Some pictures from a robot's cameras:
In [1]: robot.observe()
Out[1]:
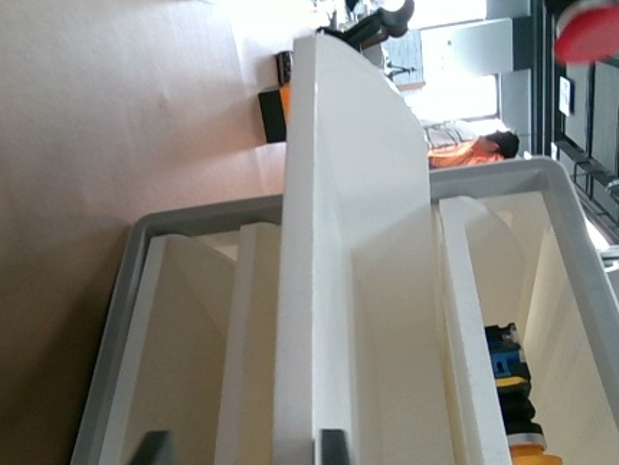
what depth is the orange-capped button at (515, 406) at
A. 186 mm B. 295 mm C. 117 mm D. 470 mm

B

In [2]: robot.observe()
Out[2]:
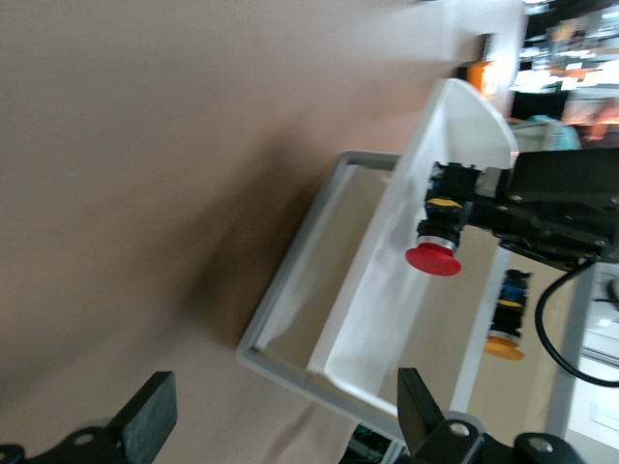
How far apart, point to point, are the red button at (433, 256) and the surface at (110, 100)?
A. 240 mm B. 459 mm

A

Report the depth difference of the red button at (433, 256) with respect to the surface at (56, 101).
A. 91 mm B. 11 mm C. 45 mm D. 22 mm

C

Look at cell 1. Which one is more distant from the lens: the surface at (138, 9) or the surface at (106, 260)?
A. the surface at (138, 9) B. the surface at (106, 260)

A

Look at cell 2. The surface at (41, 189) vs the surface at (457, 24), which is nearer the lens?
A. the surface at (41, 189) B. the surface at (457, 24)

A

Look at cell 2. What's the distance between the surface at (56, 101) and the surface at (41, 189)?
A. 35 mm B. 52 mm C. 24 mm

B

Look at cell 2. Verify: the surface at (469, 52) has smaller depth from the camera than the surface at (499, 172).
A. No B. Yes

A

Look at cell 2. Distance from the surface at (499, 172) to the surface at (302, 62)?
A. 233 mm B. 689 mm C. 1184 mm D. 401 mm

A

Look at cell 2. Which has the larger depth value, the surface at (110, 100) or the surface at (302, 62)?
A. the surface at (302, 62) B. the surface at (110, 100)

A

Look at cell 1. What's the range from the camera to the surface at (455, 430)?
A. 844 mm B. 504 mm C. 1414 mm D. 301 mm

D

